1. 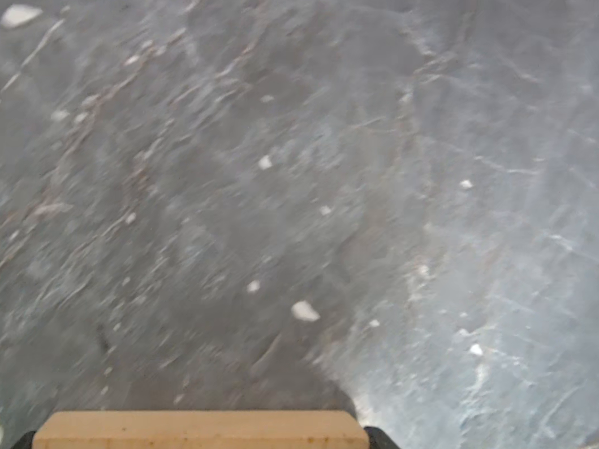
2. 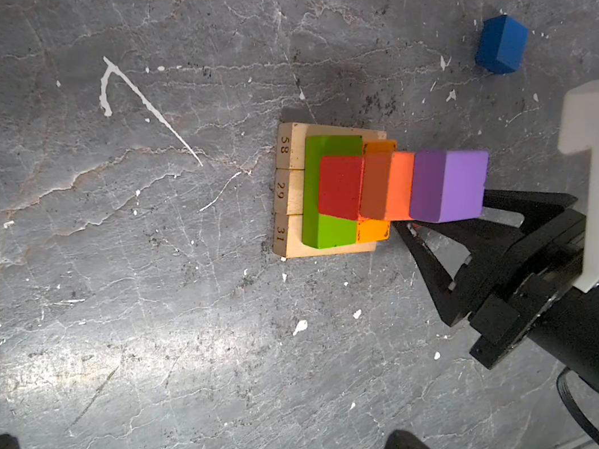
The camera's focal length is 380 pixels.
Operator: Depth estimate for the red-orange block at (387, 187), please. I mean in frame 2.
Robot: That's 18.7 cm.
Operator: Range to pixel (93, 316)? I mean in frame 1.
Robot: Approximately 8.8 cm.
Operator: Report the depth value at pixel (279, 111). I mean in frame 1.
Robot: Around 10.5 cm.
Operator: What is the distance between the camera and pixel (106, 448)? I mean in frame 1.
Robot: The depth is 7.0 cm.
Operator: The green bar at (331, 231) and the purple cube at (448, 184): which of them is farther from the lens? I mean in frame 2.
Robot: The more distant is the green bar.
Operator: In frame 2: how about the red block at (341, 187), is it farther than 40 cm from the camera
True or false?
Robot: false
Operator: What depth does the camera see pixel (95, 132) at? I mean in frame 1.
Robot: Looks like 9.1 cm.
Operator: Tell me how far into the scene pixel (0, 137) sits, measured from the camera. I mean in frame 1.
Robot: Looks like 8.4 cm.
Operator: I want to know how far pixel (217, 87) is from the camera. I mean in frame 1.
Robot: It's about 10.1 cm away.
